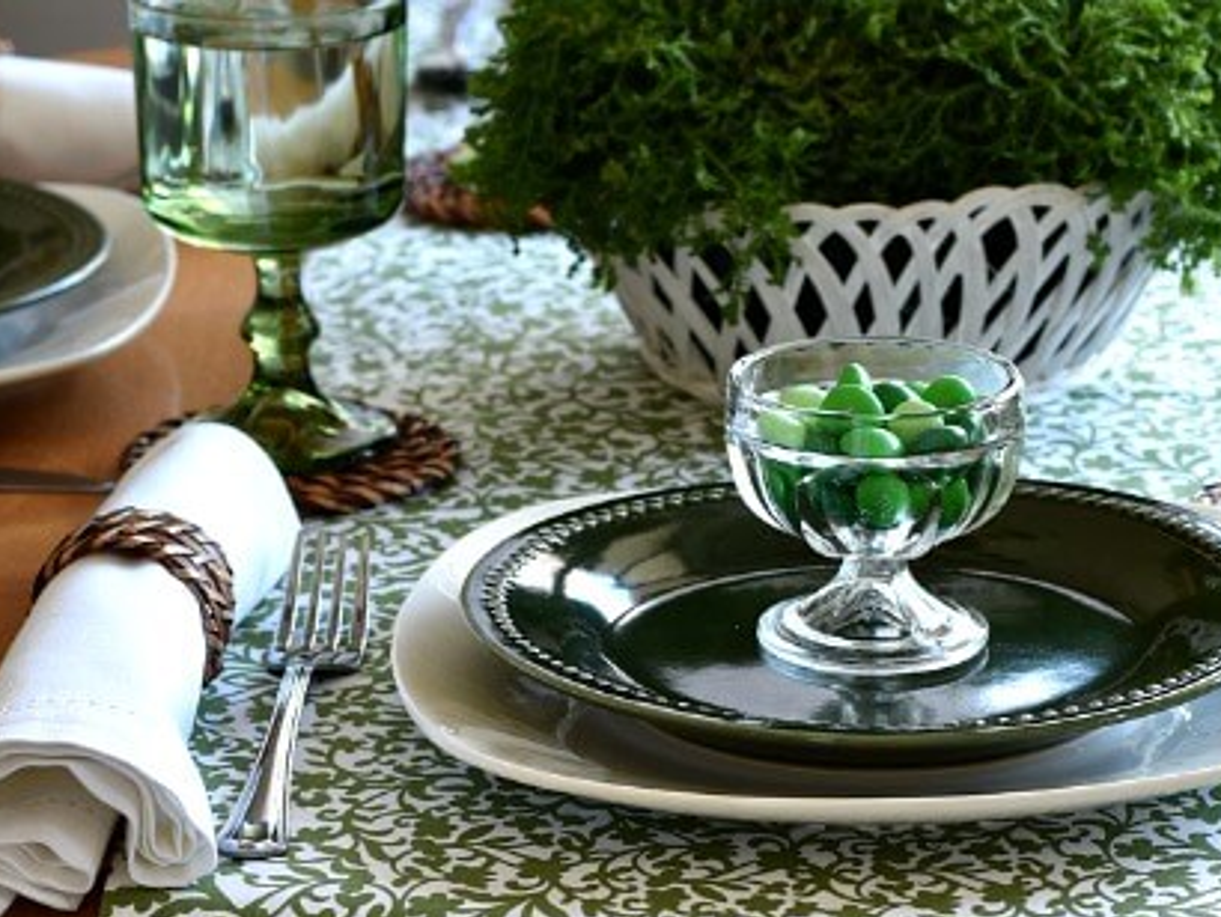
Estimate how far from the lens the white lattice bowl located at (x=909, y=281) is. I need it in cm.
137.3 cm
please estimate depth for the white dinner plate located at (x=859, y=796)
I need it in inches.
42.9 in
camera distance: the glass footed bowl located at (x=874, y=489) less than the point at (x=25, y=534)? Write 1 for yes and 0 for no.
1
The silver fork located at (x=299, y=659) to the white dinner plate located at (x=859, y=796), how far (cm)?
20.7 cm
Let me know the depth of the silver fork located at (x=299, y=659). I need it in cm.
120.8 cm
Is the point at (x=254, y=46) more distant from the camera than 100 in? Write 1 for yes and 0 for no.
0
